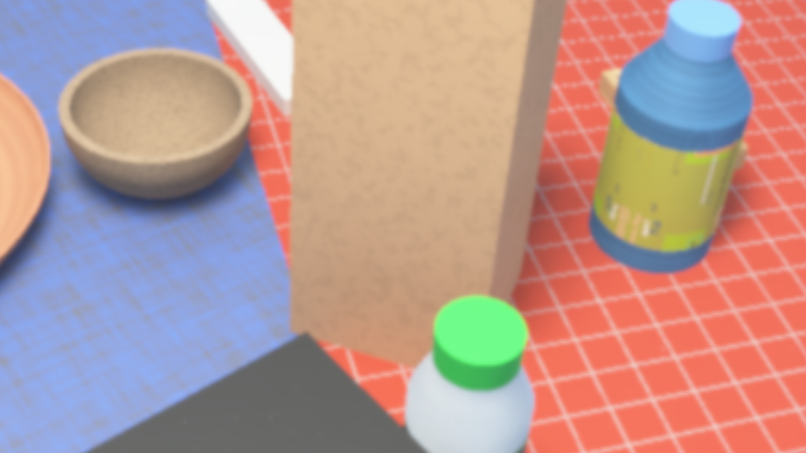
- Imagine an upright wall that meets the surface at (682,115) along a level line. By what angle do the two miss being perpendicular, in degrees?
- 56 degrees
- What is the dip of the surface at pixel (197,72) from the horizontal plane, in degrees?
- 82 degrees
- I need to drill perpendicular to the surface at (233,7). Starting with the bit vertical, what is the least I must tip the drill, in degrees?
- 1 degree
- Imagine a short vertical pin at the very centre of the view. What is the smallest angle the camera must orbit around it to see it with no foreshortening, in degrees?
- 42 degrees
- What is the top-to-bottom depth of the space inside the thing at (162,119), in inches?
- 1.5 inches
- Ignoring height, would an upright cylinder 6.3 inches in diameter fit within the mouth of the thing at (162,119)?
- no
